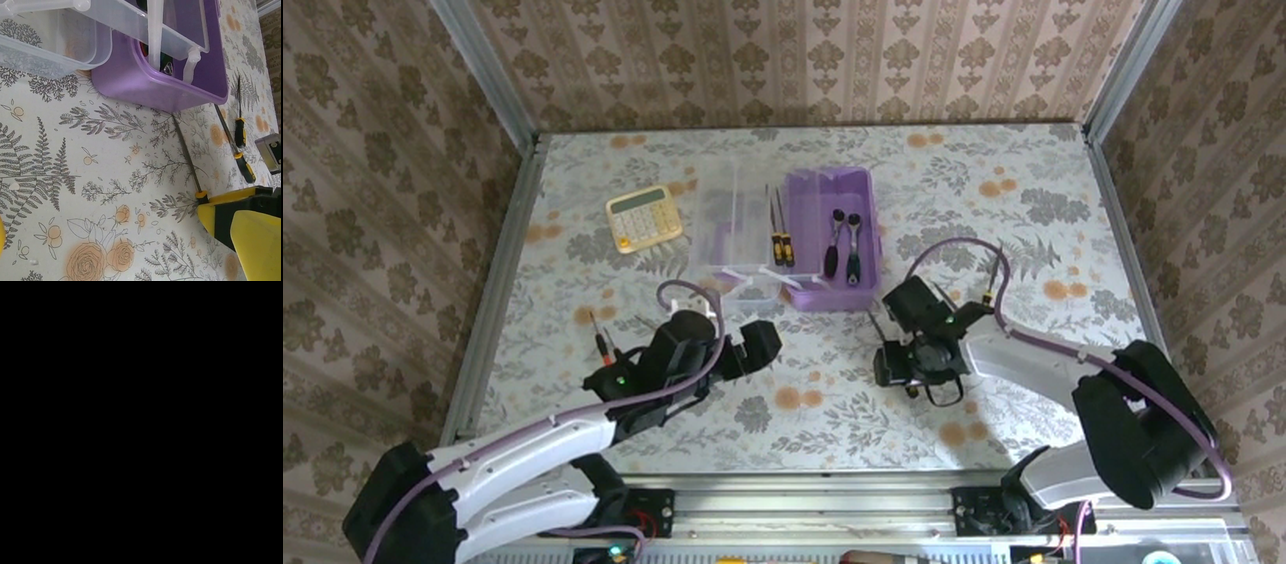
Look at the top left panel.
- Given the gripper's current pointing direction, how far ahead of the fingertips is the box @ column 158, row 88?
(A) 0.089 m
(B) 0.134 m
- (B) 0.134 m
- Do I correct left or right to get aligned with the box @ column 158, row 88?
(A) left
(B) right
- (B) right
